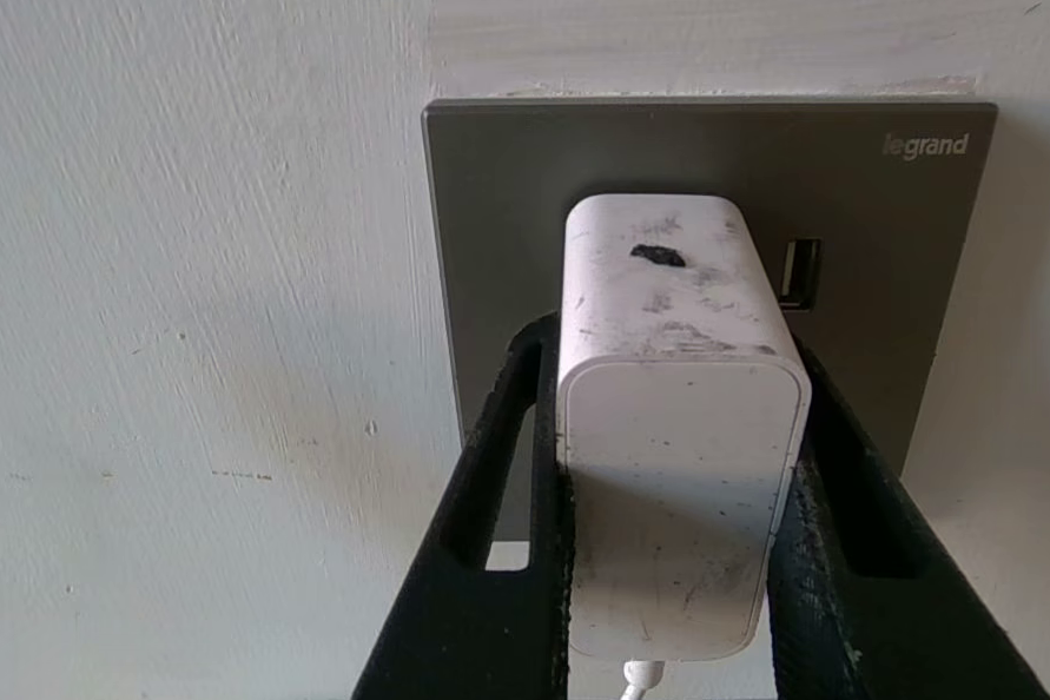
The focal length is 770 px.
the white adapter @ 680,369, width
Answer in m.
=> approximately 0.030 metres
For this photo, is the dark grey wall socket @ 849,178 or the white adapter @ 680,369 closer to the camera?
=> the white adapter
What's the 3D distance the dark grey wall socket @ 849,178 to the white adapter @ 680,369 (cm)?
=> approximately 6.4 centimetres
